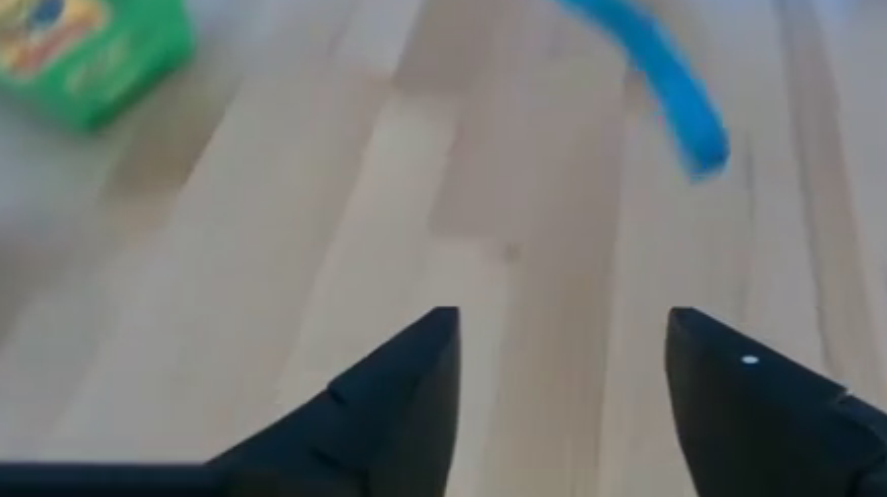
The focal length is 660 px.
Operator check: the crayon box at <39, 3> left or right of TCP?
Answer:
left
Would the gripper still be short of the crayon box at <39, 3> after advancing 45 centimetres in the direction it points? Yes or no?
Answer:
no
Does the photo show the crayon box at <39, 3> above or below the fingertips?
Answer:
above
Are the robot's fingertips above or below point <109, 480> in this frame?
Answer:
above
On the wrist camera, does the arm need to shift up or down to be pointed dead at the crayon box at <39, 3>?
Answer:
up
